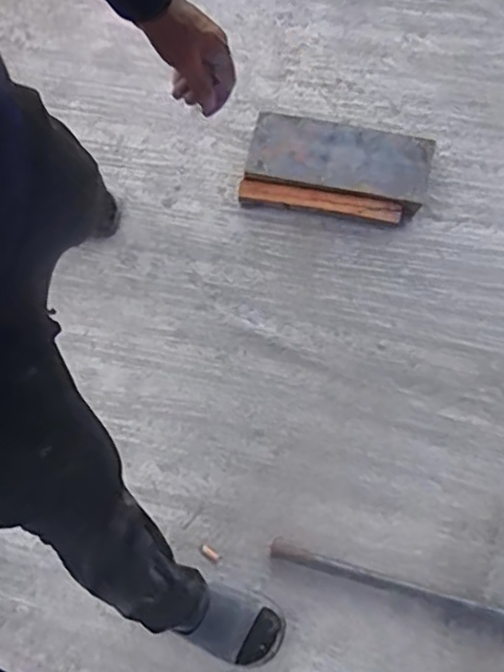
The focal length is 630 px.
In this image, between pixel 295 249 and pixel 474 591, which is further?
pixel 295 249

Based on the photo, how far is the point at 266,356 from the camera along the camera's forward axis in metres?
1.161

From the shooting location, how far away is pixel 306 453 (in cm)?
111.2

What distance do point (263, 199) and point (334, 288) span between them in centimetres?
22.1

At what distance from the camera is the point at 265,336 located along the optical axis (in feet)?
3.842

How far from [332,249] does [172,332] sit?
1.124 ft

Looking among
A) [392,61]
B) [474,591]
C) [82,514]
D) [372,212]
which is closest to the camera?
[82,514]

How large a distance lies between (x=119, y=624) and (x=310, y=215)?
790 millimetres

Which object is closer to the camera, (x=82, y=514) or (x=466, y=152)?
(x=82, y=514)

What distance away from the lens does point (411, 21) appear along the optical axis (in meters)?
1.309

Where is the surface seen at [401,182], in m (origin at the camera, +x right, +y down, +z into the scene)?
(0.287, -0.294, 1.187)

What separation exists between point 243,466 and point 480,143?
2.577 ft

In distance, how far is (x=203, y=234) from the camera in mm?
1223

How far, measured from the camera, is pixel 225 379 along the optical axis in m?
1.155

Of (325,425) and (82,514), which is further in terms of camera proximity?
(325,425)

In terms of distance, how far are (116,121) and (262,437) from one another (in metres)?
0.714

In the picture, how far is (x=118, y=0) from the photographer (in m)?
0.518

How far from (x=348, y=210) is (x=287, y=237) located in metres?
0.129

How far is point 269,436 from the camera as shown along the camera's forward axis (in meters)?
1.125

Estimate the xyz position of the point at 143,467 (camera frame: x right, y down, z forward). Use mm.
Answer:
(-188, 229, 1113)

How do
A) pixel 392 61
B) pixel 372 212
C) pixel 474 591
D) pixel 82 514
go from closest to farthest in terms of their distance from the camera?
pixel 82 514
pixel 474 591
pixel 372 212
pixel 392 61

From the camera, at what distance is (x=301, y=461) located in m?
1.107

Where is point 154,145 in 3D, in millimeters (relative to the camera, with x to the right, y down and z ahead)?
(-201, -392, 1283)
